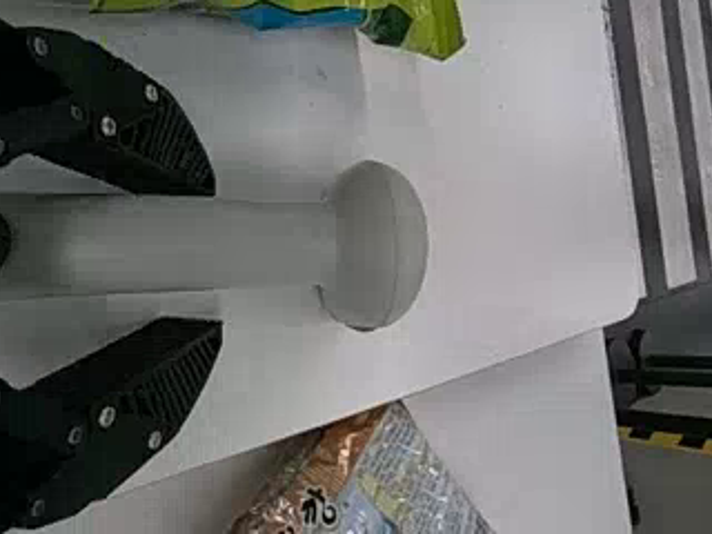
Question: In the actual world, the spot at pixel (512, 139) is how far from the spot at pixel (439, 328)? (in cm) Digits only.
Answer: 16.4

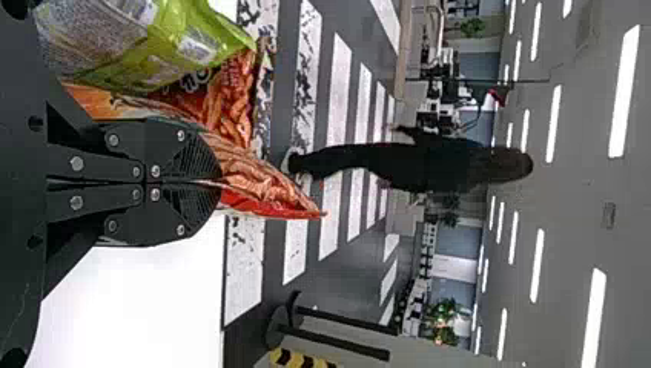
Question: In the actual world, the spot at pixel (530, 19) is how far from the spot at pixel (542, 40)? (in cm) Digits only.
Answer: 191.6

